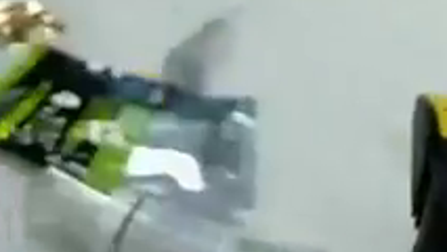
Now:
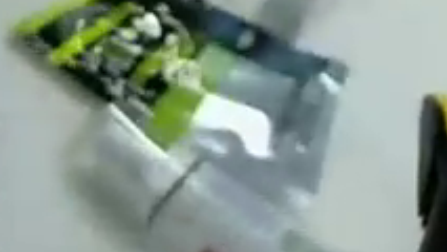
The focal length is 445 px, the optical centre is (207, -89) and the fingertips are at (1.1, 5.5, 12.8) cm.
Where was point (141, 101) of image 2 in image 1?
[76, 163]
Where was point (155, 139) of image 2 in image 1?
[98, 189]
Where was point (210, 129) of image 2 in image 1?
[144, 175]
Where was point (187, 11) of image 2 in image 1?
[98, 82]
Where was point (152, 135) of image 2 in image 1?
[93, 186]
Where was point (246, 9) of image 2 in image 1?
[151, 70]
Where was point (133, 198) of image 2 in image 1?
[91, 238]
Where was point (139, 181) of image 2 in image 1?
[93, 223]
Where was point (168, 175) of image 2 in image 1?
[118, 214]
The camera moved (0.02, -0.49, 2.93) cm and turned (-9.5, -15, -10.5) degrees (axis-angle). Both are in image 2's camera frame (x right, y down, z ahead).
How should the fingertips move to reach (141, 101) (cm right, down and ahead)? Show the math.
Same point in image 1: (76, 163)
Lens distortion: too large to triangulate
Depth by eye ≈ 18.7 cm
Right of the camera ≈ -3.0 cm
Down from the camera ≈ 8.6 cm
Offset = (right, down, depth) - fingertips = (-3.0, 8.6, 18.7) - (1.1, 5.5, 12.8) = (-4.1, 3.1, 5.9) cm
Between the fingers? no
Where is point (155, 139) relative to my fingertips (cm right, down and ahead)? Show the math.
Same point in image 1: (98, 189)
Lens distortion: too large to triangulate
Depth by eye ≈ 17.0 cm
Right of the camera ≈ -2.2 cm
Down from the camera ≈ 9.7 cm
Offset = (right, down, depth) - fingertips = (-2.2, 9.7, 17.0) - (1.1, 5.5, 12.8) = (-3.3, 4.2, 4.2) cm
Between the fingers? no
